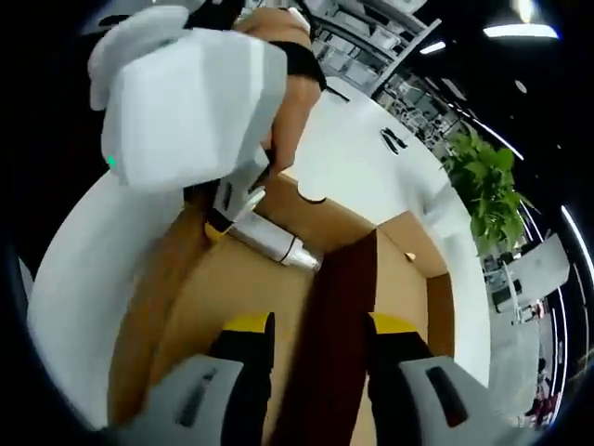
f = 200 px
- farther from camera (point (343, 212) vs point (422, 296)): Point (422, 296).
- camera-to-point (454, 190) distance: 42 centimetres.
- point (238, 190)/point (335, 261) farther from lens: Point (335, 261).
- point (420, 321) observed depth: 19 centimetres.
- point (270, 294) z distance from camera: 20 centimetres.
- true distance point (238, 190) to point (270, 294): 12 centimetres.
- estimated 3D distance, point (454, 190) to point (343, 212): 43 centimetres.
